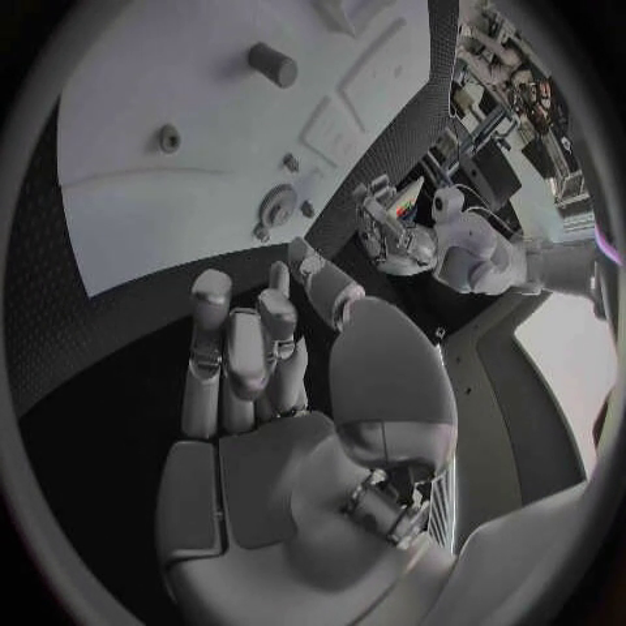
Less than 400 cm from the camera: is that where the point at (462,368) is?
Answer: yes
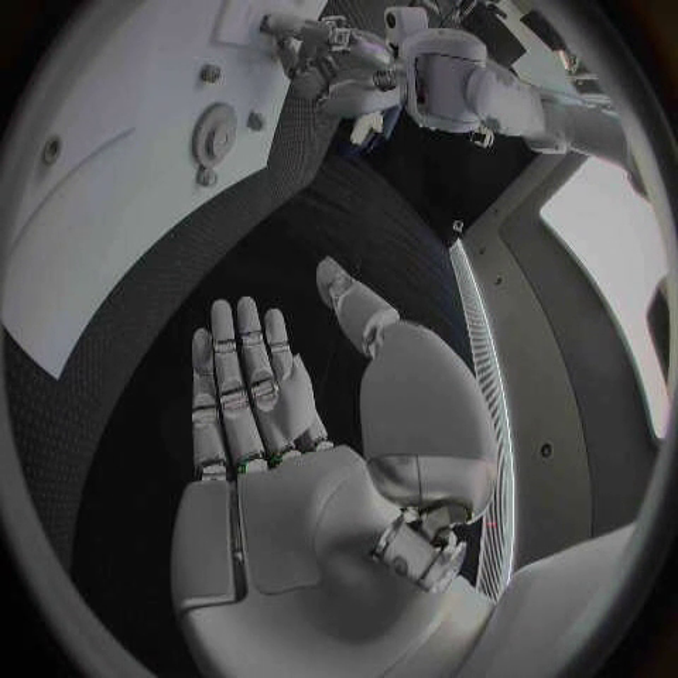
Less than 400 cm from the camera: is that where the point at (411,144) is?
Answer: yes
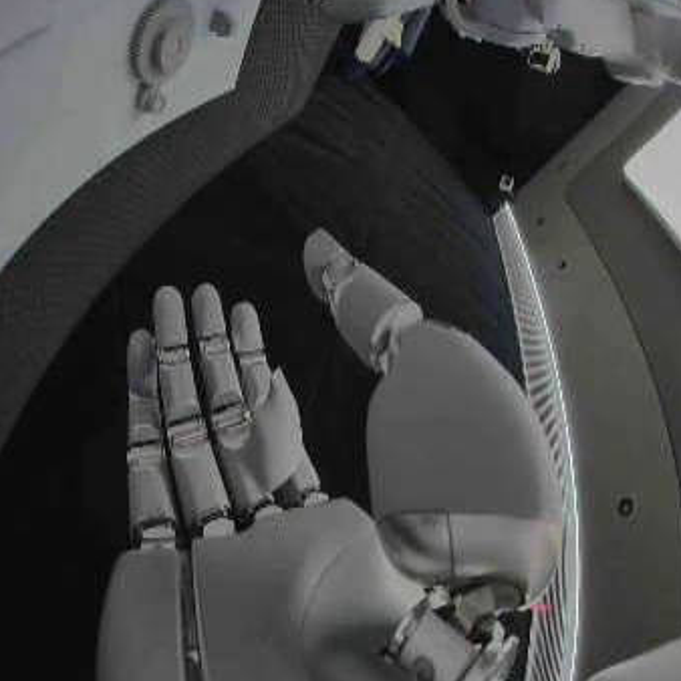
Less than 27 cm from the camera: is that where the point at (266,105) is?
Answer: no
